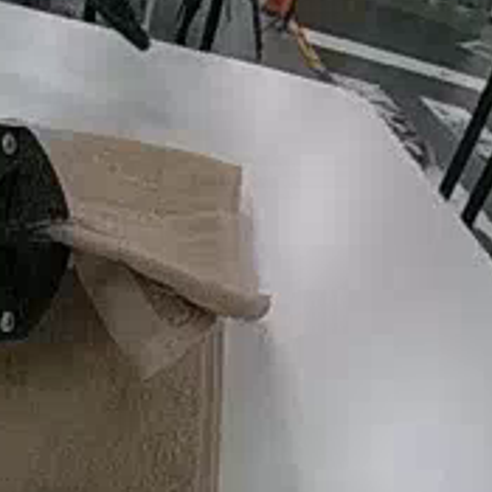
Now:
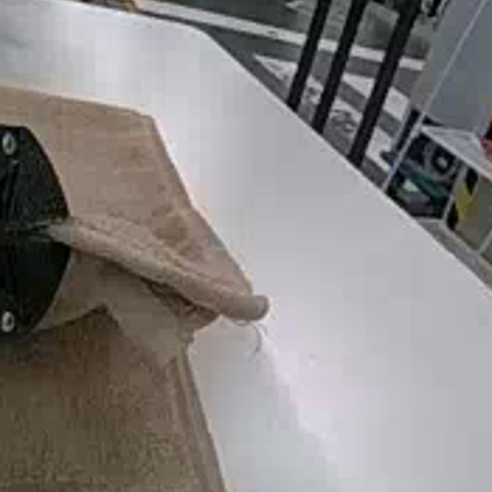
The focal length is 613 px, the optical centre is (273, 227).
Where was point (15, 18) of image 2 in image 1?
[159, 74]
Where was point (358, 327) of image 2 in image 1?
out of view
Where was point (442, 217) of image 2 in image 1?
out of view
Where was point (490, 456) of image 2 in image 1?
out of view
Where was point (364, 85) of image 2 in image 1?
out of view
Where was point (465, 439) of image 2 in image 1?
out of view
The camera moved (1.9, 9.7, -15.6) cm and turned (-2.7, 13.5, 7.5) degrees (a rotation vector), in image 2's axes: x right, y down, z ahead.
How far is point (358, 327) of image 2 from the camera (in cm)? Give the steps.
Match in image 1: out of view, so can't triangulate
Depth by eye ≈ 37.2 cm
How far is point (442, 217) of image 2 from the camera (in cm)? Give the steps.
Match in image 1: out of view, so can't triangulate
Depth by eye ≈ 262.0 cm
